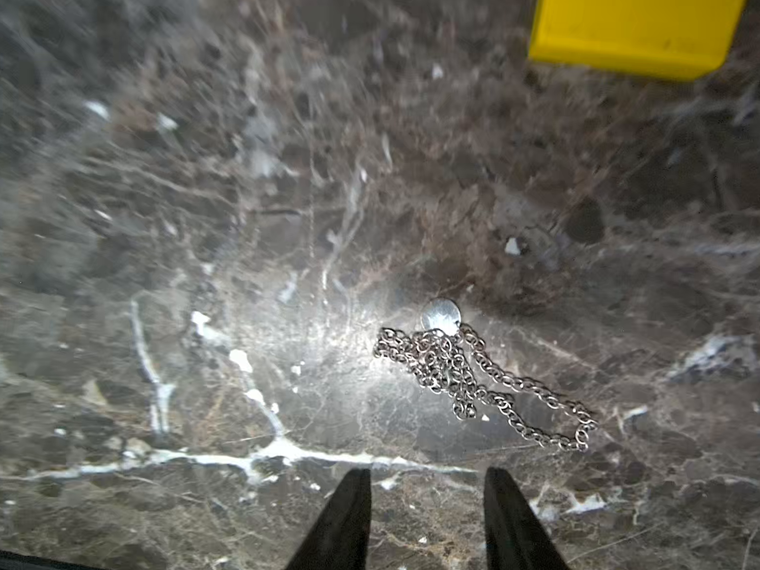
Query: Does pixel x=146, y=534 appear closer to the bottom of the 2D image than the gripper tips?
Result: Yes.
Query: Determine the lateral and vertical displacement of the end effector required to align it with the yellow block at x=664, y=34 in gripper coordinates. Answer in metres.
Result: It's 0.074 metres right and 0.109 metres up in the gripper's frame.
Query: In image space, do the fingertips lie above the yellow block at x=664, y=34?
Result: No.
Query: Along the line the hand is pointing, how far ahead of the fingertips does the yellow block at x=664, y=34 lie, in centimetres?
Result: Close to 6.3 centimetres.
